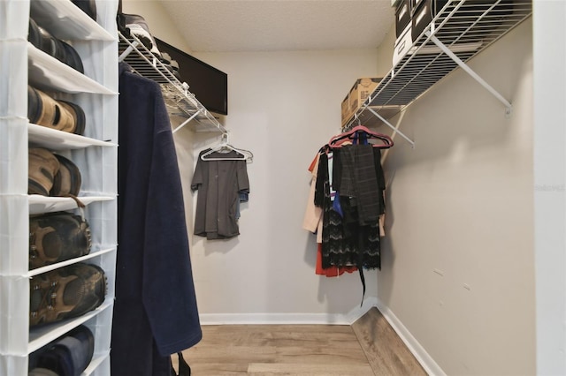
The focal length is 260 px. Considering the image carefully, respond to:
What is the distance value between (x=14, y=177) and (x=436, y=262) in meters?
1.70

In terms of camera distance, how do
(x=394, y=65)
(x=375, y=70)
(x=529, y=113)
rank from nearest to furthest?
(x=529, y=113)
(x=394, y=65)
(x=375, y=70)

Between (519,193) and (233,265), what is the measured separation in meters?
2.06

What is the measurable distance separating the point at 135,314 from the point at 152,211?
11.0 inches

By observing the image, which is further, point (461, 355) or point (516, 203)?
point (461, 355)

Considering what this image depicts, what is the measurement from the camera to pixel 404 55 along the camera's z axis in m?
1.08

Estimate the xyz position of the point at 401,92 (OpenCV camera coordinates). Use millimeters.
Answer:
(702, -566, 1518)

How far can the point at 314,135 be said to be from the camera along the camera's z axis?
2.36 meters

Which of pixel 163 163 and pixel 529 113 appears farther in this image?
pixel 529 113

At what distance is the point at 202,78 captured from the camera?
203 cm

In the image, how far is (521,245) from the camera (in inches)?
36.1

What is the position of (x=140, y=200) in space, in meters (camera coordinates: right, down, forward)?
(-0.38, 0.03, 0.68)

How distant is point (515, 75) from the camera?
0.94m

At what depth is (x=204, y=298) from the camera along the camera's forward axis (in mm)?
2336

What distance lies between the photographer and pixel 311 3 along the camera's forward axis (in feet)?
5.95

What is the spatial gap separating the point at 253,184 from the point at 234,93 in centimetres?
86

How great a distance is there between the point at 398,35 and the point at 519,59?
19.3 inches

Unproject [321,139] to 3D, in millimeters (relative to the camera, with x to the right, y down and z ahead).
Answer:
(352, -441, 2352)

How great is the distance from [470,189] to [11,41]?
1492mm

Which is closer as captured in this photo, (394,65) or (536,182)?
(536,182)

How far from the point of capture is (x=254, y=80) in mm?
2381

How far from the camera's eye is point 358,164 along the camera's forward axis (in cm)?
173

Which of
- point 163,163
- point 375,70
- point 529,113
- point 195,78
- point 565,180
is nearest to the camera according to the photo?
point 565,180
